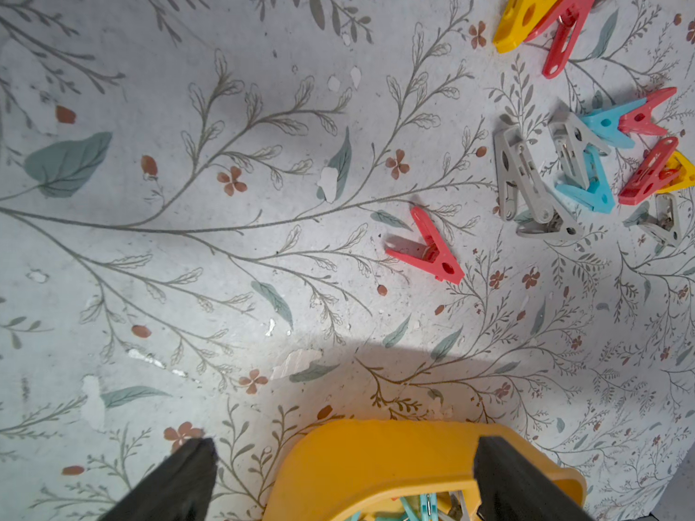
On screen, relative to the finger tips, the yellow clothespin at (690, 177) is higher.
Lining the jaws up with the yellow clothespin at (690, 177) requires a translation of 28 centimetres right and 4 centimetres up.
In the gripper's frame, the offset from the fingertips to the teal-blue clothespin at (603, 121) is 17 centimetres right, 8 centimetres up and 17 centimetres forward.
